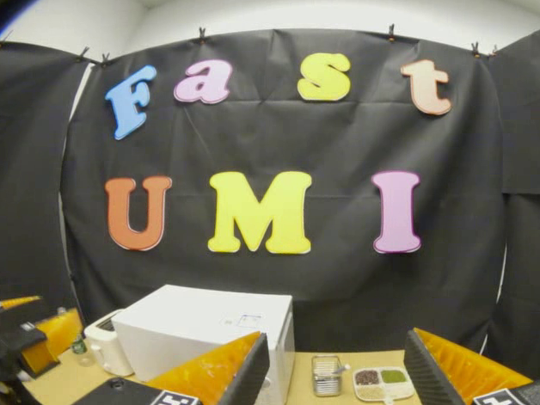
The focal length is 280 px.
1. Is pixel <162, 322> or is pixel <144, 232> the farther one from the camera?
Pixel <144, 232>
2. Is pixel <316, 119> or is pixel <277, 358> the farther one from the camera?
Pixel <316, 119>
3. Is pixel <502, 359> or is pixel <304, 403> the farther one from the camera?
Pixel <502, 359>
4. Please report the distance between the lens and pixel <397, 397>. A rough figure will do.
45 cm
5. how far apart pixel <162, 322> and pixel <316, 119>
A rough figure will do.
88 cm
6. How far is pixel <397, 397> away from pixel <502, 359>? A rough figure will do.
58 cm
